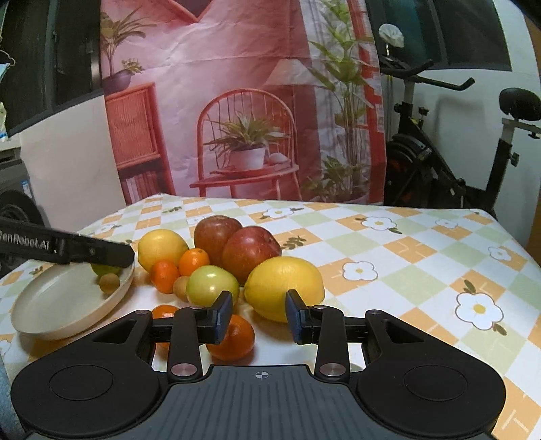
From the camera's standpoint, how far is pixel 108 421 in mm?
34

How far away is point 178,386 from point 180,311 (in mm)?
44

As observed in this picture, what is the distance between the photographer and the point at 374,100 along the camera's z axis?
101.4 cm

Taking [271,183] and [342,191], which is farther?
[342,191]

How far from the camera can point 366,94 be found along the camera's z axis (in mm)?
994

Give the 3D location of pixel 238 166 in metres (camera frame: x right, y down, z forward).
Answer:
(-0.087, -0.285, 0.985)

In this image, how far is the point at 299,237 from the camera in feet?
1.165

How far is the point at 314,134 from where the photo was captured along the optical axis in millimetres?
1020

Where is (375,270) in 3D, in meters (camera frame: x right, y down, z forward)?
(0.127, 0.036, 0.255)

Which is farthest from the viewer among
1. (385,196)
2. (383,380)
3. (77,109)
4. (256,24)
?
(385,196)

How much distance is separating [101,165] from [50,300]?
105.6 centimetres

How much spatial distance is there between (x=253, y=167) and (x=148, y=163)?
42.3 centimetres

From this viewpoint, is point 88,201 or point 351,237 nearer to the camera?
point 351,237

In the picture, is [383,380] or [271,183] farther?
[271,183]

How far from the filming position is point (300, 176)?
107.7cm

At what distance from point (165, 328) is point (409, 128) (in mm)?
1360

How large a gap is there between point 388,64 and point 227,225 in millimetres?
1248

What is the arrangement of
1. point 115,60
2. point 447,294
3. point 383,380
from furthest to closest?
1. point 115,60
2. point 447,294
3. point 383,380

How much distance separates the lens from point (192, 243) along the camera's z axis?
0.378 meters

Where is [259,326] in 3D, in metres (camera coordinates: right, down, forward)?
(-0.001, 0.076, 0.206)

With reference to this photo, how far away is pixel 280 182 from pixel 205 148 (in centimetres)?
34.8

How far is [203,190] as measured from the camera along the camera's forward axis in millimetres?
982

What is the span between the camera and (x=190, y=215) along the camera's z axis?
50.3 centimetres
